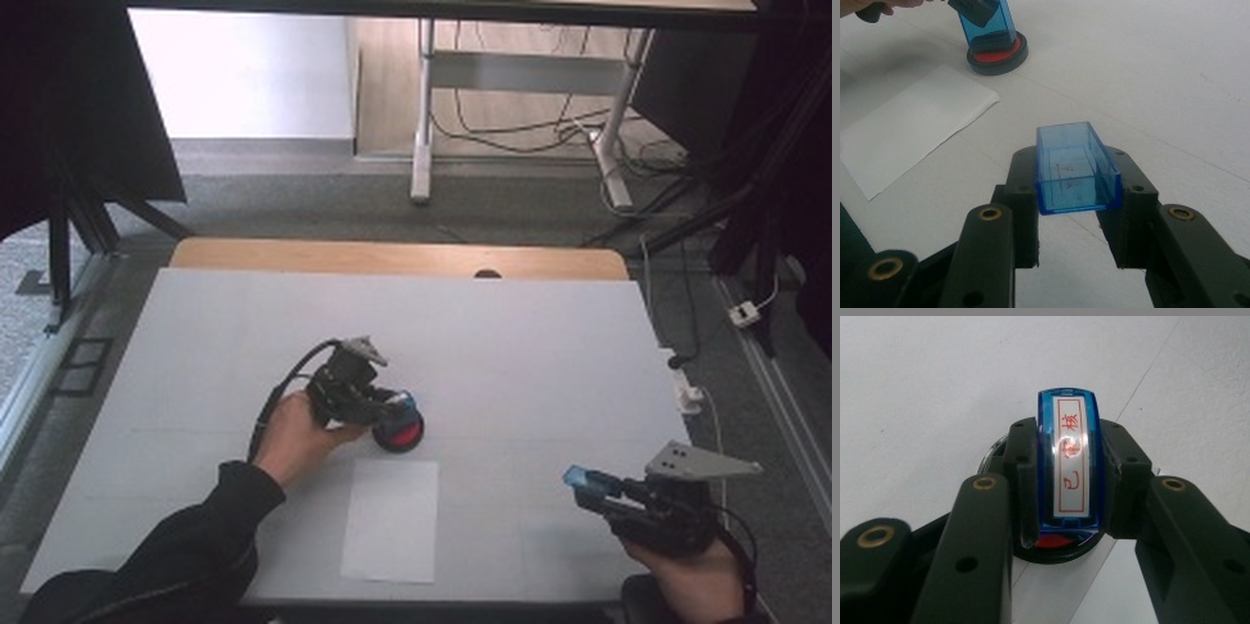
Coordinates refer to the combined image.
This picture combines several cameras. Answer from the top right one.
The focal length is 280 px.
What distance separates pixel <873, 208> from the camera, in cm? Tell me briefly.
About 22.4 cm.

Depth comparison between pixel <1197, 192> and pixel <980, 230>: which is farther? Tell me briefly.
My answer is pixel <1197, 192>.

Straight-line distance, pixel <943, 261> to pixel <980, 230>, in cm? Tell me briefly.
approx 1.2 cm

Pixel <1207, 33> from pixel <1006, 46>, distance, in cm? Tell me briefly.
About 20.6 cm.

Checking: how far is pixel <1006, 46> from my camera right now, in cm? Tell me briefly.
Looks like 29.5 cm.

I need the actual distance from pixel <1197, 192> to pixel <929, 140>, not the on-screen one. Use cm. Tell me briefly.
22.6 cm or so.

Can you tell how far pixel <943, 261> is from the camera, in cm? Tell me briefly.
Maybe 6.5 cm.

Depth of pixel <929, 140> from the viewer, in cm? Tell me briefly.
About 25.9 cm.

